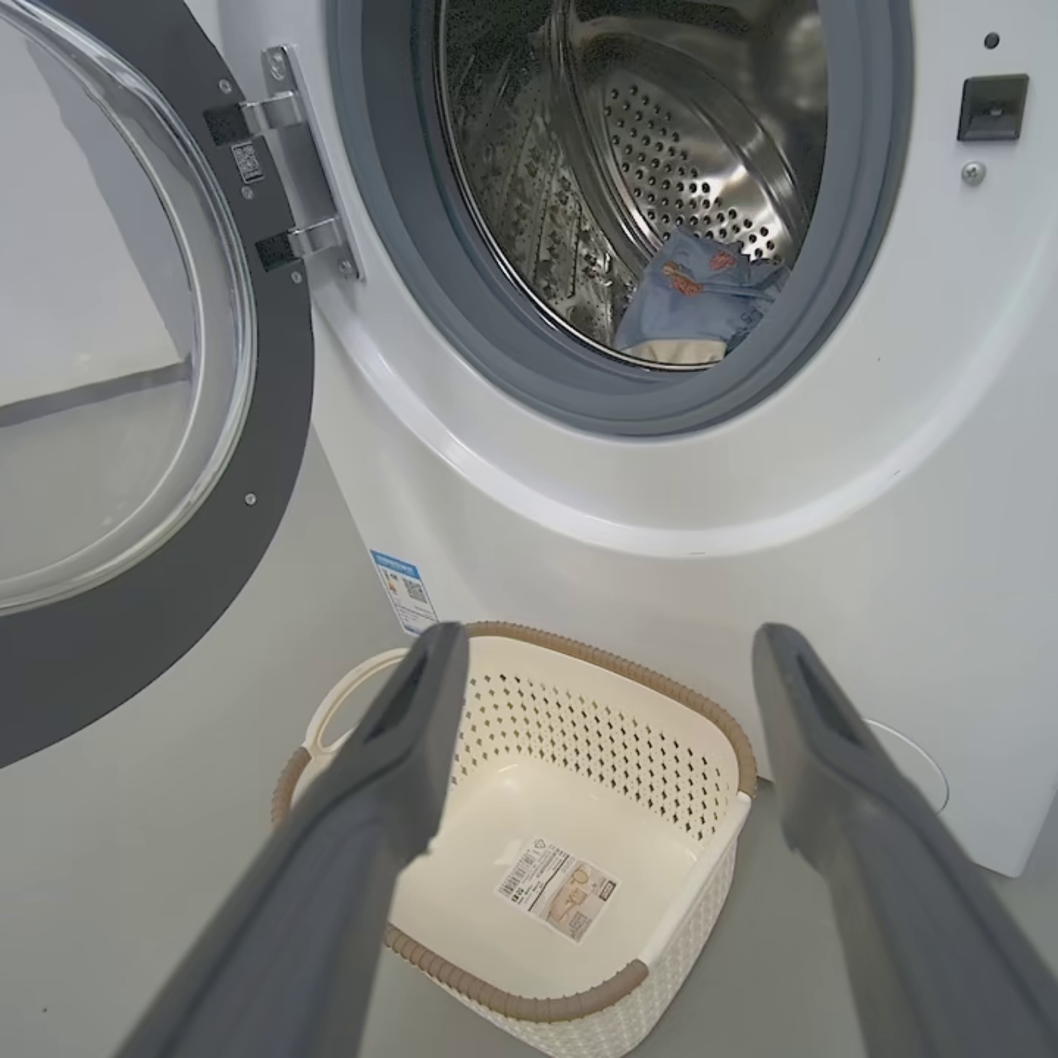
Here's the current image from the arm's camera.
Which side edge of the image, left or right, would the washing machine located at 75,240 reach first if pushed sideways along the shortest route out?
left
Would rotating the camera to the right push the washing machine located at 75,240 further from the centre of view?
yes
